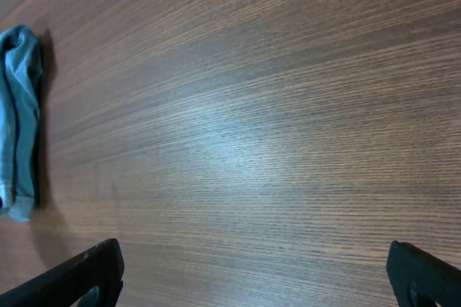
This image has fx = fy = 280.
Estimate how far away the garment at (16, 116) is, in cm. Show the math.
True size ~ 27.8 cm
Edges: (16, 26), (16, 219)
Apparent size = 219 - 26 = 193 px
Depth = focal length * true size / apparent size = 280 * 27.8 / 193 = 40.3 cm
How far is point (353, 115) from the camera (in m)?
0.201
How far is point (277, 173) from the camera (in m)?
0.232
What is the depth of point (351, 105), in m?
0.202
